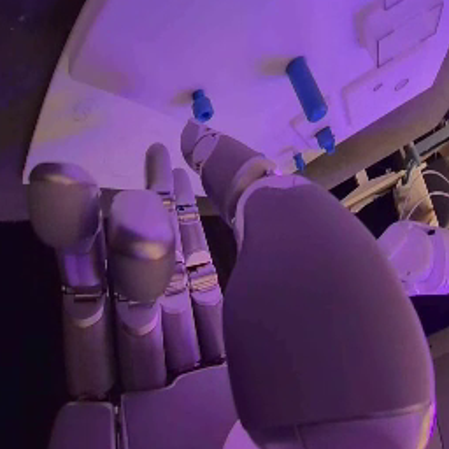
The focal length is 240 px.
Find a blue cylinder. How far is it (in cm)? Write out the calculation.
Location: (313, 104)
Opposite edges: (294, 60), (319, 118)
Span in pixels = √((319 − 294)² + (118 − 60)²) = 63 px
Physical span ≈ 4.0 cm
Distance = focal length × physical span ÷ span in pixels = 240 × 4.0 ÷ 63 = 15.2 cm
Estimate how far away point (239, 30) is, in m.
0.124
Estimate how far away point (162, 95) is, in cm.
14.9
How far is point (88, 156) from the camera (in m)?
0.173
